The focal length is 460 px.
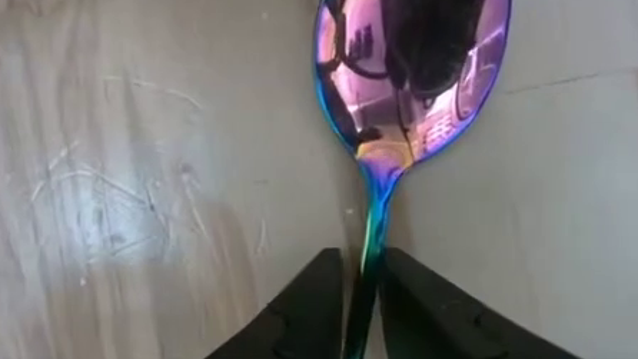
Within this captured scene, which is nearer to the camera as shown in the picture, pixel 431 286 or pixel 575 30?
pixel 431 286

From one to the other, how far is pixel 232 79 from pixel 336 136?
0.03m

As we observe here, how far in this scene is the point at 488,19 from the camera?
0.10 metres

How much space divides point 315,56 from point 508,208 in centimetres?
5.9

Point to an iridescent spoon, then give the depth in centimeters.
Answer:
[412, 43], 10.1 centimeters

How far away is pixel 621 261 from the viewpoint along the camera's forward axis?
11.5 cm

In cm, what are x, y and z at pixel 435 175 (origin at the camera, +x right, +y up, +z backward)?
(2.8, 0.1, -11.1)

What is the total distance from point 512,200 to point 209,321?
7.8 cm

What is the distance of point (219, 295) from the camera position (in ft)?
0.35

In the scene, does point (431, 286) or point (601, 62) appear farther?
point (601, 62)

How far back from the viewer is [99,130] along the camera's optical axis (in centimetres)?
10.6

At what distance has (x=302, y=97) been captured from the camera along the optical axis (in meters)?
0.11

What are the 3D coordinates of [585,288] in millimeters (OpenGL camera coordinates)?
(67, -27, -114)

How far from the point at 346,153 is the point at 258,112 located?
2.3 cm

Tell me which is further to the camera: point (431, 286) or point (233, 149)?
point (233, 149)

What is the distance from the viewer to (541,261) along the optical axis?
0.371ft

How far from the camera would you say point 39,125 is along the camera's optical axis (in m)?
0.10

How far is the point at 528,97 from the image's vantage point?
11.4 cm
